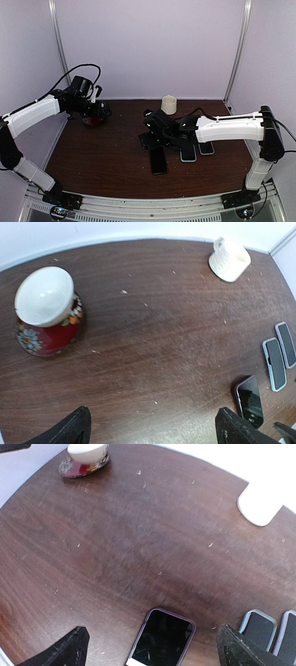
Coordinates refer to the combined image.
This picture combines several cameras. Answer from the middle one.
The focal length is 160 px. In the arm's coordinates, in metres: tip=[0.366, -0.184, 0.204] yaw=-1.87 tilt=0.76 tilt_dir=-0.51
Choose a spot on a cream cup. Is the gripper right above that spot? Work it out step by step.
Cream cup: pixel (229, 259)
Going straight down, the gripper lands at: (133, 398)
Offset right in the picture ≈ 0.221 m
Offset up in the picture ≈ 0.316 m
Picture right, in the arm's axes = (cos(yaw), sin(yaw)) = (cos(-1.87), sin(-1.87)) = (-0.295, -0.956)
Picture up, in the arm's axes = (-sin(yaw), cos(yaw)) = (0.956, -0.295)
Move = offset right × picture right + offset up × picture up = 0.221 × (-0.295, -0.956) + 0.316 × (0.956, -0.295) = (0.237, -0.304) m
New position = tip + move = (0.366, -0.184) + (0.237, -0.304) = (0.603, -0.488) m
Distance to move = √(0.237² + (-0.304)²) = 0.385 m
Lined up (within 0.02 m)? 0.385 ≥ 0.02, so no
